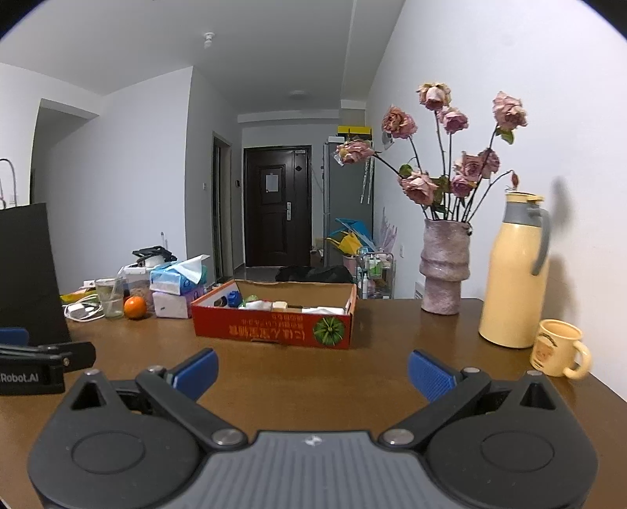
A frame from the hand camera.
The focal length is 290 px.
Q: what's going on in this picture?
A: a robot gripper with blue-tipped fingers is facing a brown table with various household items on it, in a white-walled home with a dark door at the back.
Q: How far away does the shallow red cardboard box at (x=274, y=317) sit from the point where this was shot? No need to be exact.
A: About 2 feet
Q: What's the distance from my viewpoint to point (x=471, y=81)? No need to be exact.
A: About 3 feet
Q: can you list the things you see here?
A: there's a vase of pink flowers, a cream jug, a yellow mug, a red box with stuff in it, an orange round fruit, tissues, a glass, a white cable and part of a black robot device.
